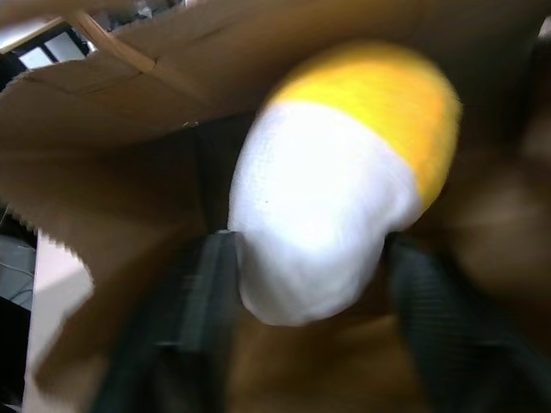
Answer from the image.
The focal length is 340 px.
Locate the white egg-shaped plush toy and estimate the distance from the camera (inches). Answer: (x=318, y=216), 3.1 inches
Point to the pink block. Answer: Not in the image.
